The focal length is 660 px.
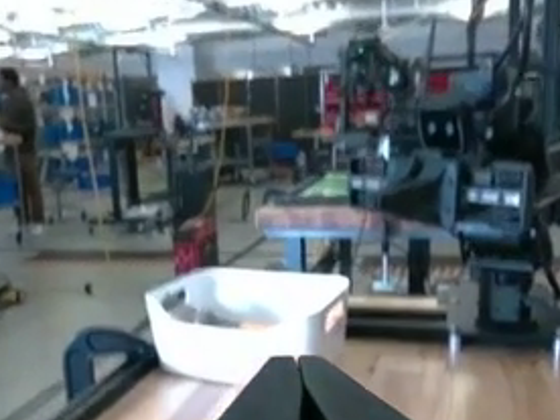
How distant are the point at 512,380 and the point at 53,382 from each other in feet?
8.727

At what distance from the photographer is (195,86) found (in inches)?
200.70

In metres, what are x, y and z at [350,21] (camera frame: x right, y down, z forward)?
(0.489, -1.338, 4.890)

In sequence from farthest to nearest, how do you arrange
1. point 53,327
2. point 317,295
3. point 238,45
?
point 238,45 → point 53,327 → point 317,295

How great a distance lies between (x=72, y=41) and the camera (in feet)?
16.596

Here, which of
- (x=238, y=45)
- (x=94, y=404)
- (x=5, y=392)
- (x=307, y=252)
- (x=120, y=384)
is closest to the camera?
(x=94, y=404)

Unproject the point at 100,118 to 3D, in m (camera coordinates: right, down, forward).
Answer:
(-1.415, -0.710, 5.170)

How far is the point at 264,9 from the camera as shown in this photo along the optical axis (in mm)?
4935

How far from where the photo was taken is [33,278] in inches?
187.49

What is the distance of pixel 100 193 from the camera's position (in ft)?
17.685

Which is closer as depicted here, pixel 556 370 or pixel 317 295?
pixel 556 370

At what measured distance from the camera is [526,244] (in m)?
0.703

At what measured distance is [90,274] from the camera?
4853 millimetres

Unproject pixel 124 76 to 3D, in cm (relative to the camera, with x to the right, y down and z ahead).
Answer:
(-120.4, -102.5, 512.3)

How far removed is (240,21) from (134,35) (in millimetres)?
815

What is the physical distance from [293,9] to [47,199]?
97.20 inches

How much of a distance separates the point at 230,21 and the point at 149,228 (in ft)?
5.744

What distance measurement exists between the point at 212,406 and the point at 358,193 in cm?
25.6

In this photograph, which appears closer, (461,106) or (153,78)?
(461,106)

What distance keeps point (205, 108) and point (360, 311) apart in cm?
440.7

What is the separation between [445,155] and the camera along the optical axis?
0.617 m

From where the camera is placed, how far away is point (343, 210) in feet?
6.014
